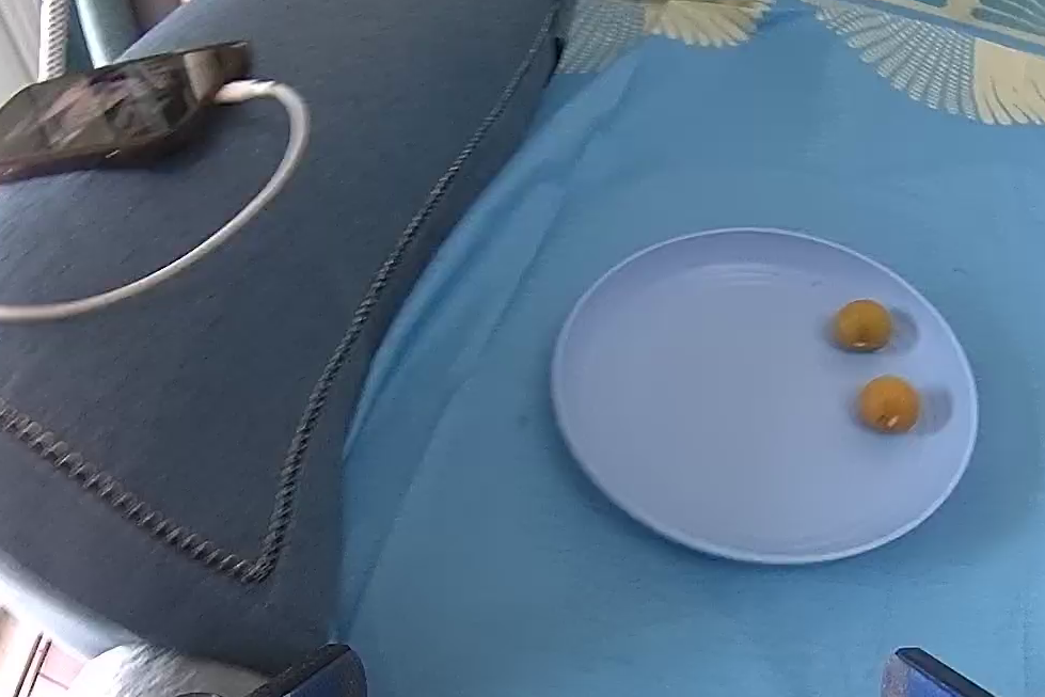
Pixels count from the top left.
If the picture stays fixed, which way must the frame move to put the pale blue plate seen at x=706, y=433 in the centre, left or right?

right

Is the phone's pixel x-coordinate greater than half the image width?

no

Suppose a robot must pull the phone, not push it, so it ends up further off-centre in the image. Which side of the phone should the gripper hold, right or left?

left

